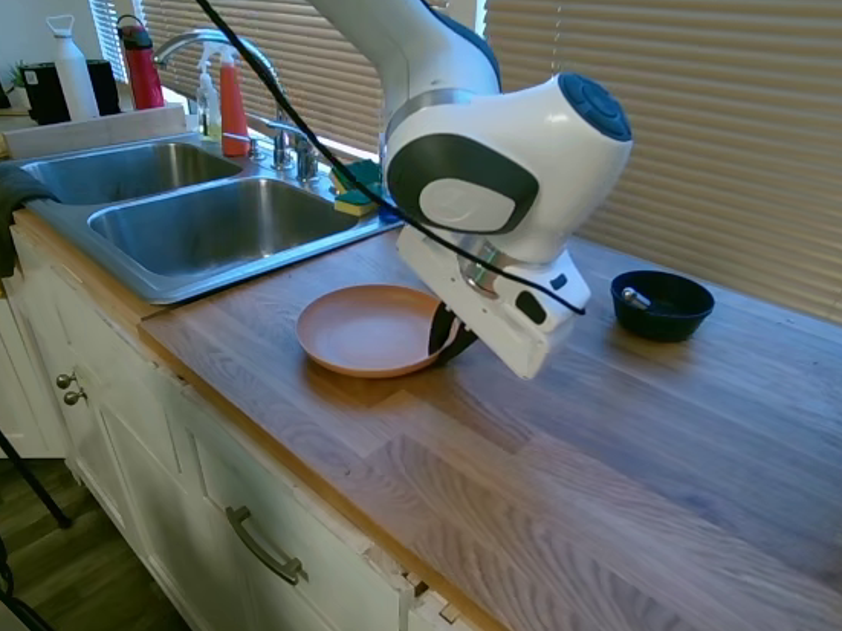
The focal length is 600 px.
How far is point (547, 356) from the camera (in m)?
0.536
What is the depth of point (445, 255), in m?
0.583
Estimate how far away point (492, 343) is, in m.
0.585
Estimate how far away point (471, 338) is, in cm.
61.4
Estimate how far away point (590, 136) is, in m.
0.408
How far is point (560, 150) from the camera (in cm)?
41.7
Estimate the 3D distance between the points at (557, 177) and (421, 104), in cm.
11.0
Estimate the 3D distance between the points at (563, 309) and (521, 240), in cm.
7.3
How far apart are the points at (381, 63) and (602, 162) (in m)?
0.194
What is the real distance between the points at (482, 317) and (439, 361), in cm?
10.6
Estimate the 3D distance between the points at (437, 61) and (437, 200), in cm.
11.3
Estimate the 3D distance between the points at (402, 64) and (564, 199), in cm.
16.6
